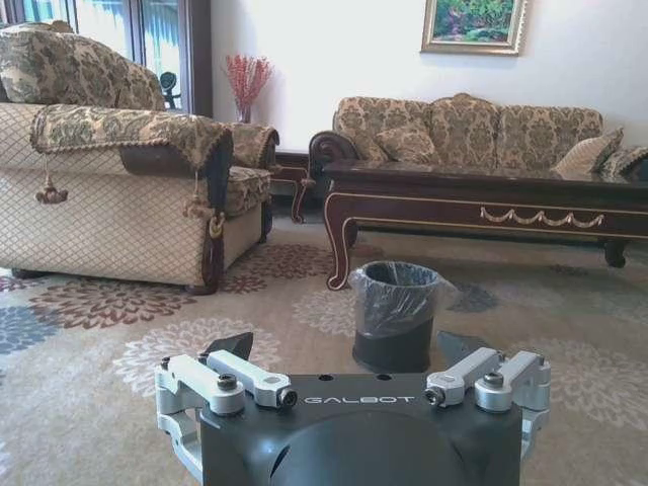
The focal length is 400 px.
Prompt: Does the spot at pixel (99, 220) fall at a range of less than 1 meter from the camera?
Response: nope

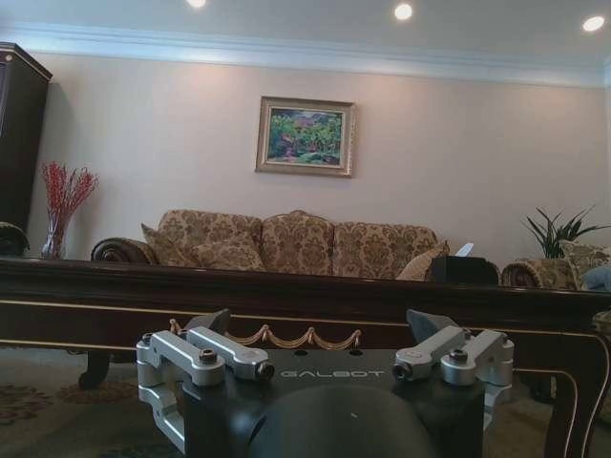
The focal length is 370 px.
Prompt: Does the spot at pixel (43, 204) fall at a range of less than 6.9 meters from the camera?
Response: yep

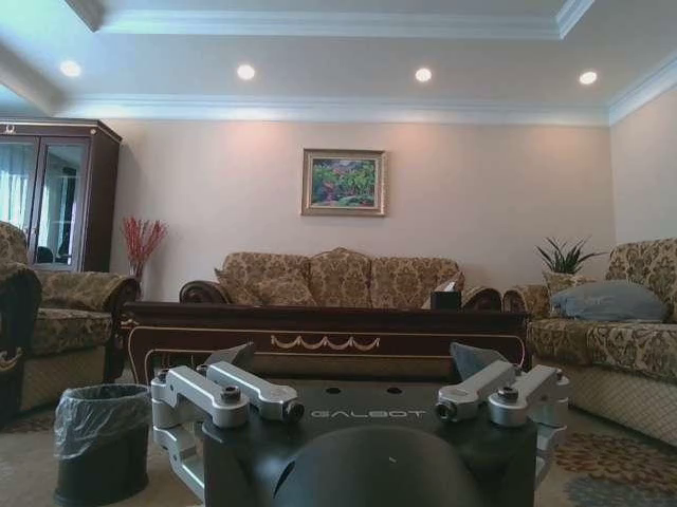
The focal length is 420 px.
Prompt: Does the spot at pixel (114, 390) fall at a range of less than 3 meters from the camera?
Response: yep

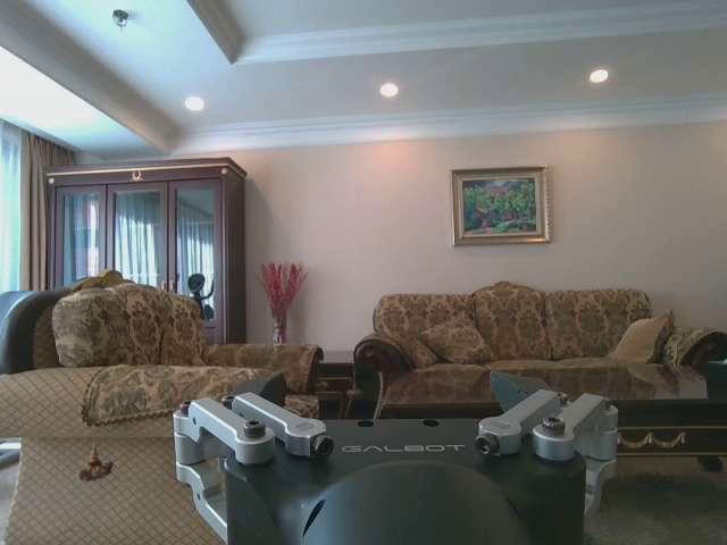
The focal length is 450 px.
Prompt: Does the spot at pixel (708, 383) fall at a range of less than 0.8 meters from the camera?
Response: nope

